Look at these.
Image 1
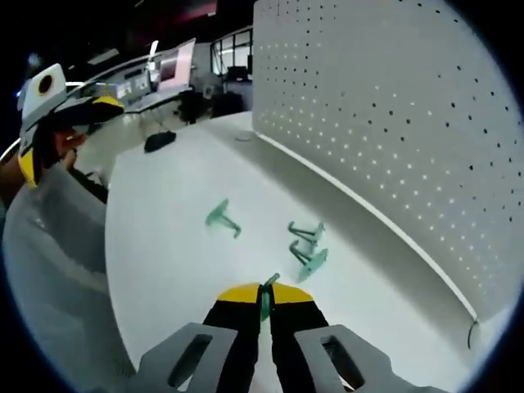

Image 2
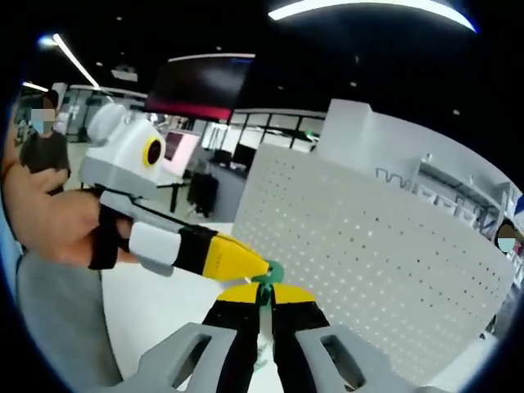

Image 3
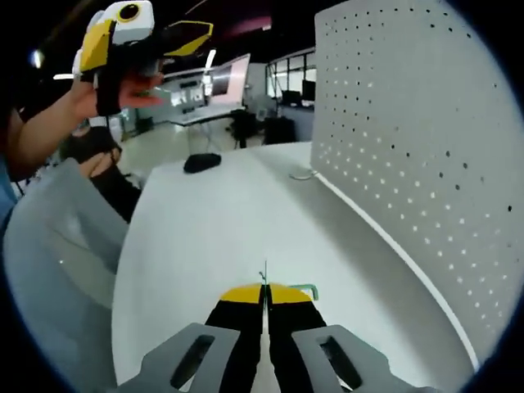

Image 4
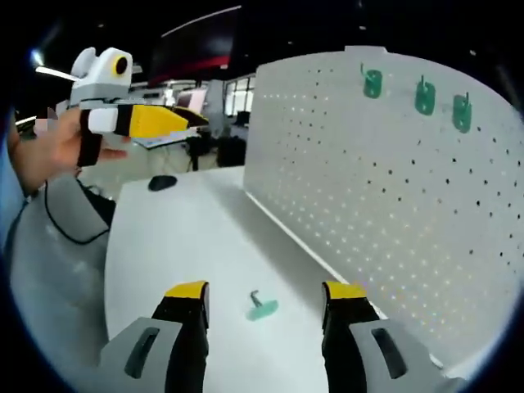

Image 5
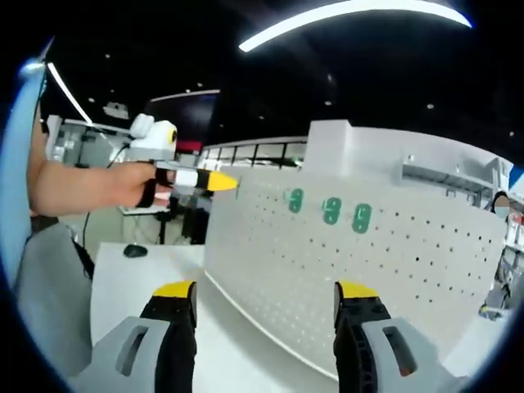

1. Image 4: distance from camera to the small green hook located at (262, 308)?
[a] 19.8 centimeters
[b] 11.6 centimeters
a
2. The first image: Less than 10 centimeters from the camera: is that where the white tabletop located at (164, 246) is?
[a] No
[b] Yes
a
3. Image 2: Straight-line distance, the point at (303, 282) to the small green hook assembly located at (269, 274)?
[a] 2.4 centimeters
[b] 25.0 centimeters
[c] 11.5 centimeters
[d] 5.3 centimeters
b
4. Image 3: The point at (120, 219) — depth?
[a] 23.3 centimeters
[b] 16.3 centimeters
a
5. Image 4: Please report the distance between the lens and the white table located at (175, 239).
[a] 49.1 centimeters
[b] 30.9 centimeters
b
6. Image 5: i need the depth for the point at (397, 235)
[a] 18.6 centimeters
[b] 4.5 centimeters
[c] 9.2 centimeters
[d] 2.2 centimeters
a
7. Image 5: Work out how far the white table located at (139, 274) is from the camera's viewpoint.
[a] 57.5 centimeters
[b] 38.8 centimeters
b
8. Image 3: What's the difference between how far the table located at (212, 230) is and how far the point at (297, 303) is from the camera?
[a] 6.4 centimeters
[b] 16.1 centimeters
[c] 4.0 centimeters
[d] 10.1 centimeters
b
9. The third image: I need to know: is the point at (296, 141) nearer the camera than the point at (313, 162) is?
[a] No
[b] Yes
a
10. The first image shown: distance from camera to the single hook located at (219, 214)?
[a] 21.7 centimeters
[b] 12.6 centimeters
a
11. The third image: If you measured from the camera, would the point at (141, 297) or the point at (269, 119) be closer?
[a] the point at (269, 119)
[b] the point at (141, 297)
b
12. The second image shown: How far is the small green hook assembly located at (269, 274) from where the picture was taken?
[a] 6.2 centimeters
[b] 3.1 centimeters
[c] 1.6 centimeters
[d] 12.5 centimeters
d
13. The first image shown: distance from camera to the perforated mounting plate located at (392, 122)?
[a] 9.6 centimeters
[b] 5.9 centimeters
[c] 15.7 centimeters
c
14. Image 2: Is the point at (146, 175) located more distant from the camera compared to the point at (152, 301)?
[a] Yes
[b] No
b
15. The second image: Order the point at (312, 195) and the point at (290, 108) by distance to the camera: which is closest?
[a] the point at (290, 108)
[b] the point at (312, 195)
b
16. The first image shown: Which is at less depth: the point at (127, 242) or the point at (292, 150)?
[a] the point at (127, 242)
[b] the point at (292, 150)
a
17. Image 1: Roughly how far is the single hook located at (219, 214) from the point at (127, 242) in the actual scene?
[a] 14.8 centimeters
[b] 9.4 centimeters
a
